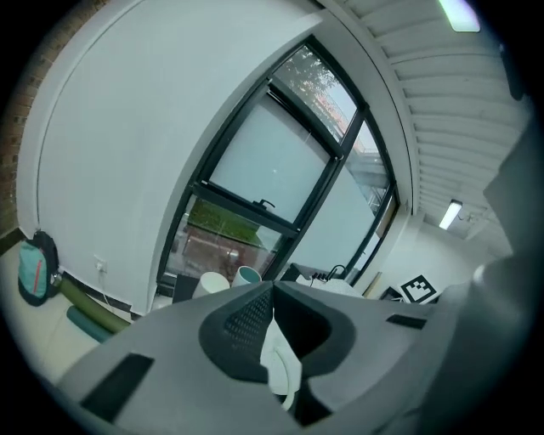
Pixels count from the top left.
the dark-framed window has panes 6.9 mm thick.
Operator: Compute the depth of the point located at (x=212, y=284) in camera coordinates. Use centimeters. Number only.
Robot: 33.7
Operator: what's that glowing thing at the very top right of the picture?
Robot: it's a ceiling light.
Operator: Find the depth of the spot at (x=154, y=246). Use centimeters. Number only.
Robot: 46.5
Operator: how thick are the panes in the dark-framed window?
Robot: they're 6.9 mm thick.
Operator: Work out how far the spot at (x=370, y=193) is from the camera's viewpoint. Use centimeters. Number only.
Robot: 197.6
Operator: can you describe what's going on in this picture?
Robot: it's a tilted fisheye view of a white-walled room, with a gripper in the foreground. big dark-framed windows look out onto some greenery, and there are a few things around the room, including a bag on the floor and a black and white marker.
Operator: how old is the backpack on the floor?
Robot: i can't tell its age from the photo.
